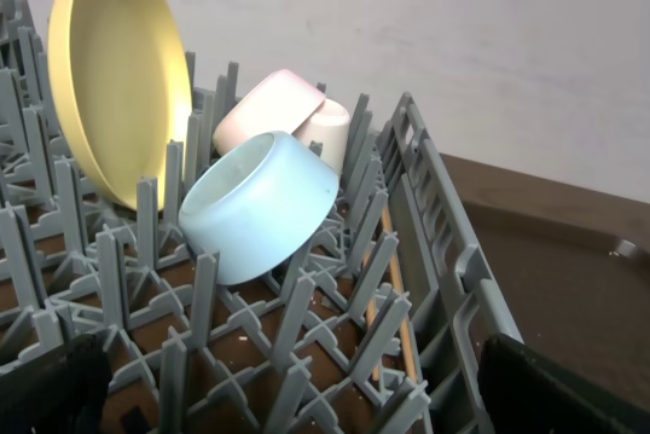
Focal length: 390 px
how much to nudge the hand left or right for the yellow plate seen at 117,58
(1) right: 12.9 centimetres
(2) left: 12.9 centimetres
(2)
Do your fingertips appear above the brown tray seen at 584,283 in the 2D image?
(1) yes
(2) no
(2)
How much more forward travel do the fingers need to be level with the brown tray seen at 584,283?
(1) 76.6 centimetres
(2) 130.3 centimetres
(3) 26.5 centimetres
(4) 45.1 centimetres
(3)
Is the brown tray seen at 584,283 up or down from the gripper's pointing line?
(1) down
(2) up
(1)
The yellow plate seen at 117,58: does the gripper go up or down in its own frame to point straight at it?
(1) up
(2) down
(1)
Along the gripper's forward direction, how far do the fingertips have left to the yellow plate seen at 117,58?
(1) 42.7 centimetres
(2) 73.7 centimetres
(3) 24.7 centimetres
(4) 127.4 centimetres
(3)
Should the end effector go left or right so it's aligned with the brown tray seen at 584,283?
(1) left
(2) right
(2)
